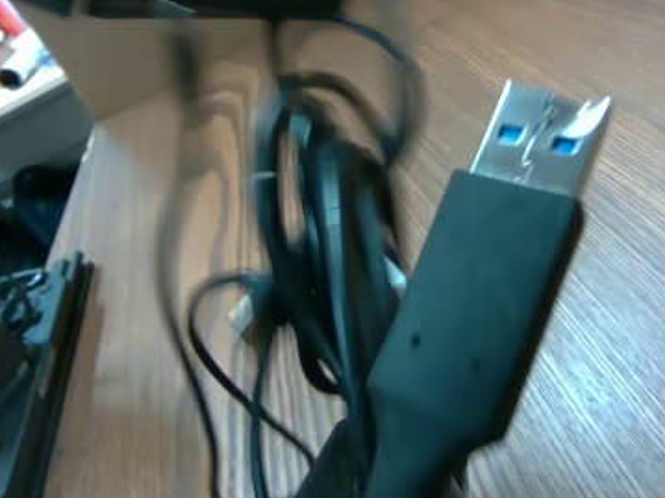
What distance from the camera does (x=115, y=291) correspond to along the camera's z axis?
0.473m

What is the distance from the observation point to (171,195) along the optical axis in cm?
55.9

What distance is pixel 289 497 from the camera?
0.269 metres

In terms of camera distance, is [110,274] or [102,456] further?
[110,274]

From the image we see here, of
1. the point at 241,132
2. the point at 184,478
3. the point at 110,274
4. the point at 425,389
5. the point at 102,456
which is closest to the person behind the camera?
the point at 425,389

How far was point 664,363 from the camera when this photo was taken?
0.760 ft

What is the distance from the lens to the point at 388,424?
0.077 m

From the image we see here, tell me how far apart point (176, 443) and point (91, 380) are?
4.20 inches

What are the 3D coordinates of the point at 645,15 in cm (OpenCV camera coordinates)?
(23.6, -17.6, 42.6)

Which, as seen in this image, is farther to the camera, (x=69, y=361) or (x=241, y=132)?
(x=241, y=132)

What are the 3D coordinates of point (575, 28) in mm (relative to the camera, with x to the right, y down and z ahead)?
(194, -176, 458)

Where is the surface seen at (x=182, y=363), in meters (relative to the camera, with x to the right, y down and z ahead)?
(-0.088, 0.068, 0.368)

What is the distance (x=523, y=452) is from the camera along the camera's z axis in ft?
0.767

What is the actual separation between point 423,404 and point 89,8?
13.1 cm

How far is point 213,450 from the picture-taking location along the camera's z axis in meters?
0.308

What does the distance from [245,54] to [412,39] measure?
26.7 centimetres

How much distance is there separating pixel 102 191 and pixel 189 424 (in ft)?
1.250

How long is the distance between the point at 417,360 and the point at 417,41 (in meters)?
0.544

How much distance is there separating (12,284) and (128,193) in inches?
6.40

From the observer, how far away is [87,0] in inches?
5.92

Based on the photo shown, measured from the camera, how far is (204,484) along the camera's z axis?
297mm

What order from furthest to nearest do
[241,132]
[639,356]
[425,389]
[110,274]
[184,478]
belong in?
[241,132] > [110,274] > [184,478] > [639,356] > [425,389]

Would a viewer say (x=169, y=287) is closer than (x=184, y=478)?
No
